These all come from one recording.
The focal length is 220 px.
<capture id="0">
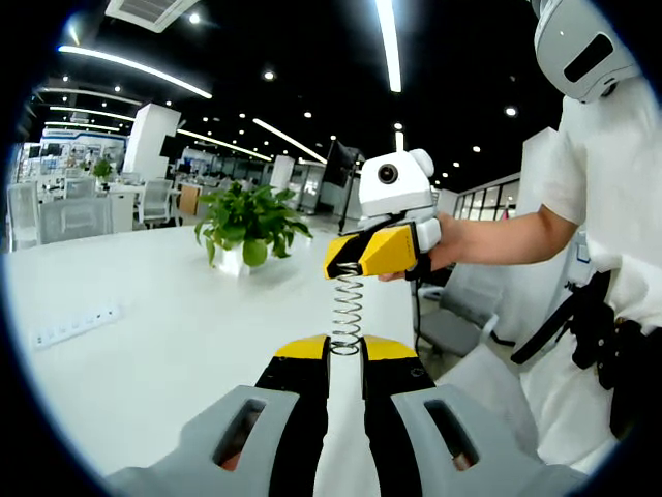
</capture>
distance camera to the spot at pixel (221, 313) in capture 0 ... 1.4 ft
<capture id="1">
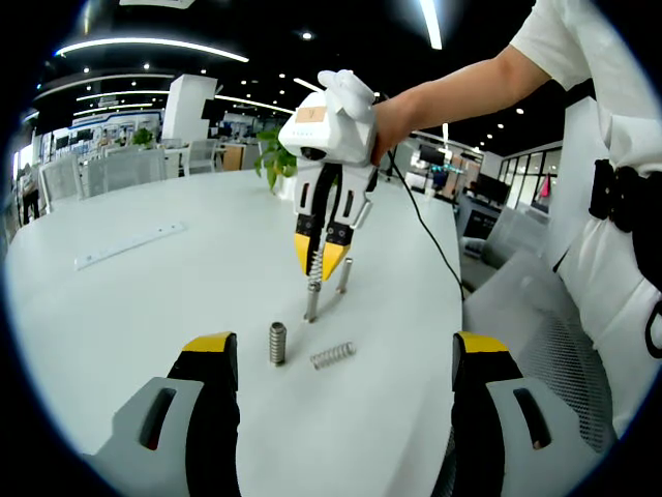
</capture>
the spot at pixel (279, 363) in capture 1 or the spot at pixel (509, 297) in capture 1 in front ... the spot at pixel (279, 363) in capture 1
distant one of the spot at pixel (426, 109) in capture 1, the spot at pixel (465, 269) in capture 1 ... the spot at pixel (465, 269) in capture 1
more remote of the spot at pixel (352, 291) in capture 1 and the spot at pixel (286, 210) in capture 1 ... the spot at pixel (286, 210) in capture 1
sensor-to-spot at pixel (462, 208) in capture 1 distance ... 8.9 ft
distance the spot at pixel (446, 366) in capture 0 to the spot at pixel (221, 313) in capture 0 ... 5.0 ft
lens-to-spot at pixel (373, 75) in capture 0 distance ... 7.6 ft
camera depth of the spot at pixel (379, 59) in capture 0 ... 6.4 ft
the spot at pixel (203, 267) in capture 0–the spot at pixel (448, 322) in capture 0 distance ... 4.9 ft
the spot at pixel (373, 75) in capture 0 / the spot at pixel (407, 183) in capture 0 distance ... 10.1 ft
